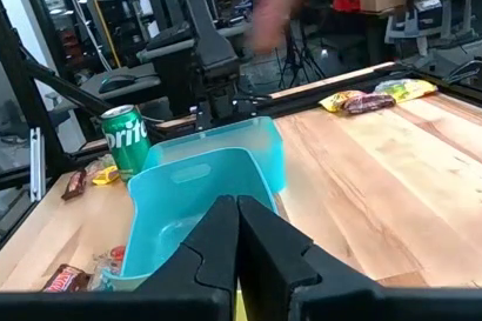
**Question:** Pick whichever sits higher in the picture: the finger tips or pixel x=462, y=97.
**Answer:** In the picture, pixel x=462, y=97 appears higher than the finger tips.

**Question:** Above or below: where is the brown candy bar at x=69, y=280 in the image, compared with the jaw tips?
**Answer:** The brown candy bar at x=69, y=280 appears below the jaw tips in the image.

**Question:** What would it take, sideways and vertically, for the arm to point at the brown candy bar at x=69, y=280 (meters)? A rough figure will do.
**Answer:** Go 0.16 meters left and 0.23 meters down.

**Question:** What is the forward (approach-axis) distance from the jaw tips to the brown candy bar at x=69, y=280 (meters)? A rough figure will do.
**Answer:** 0.24 meters ahead.

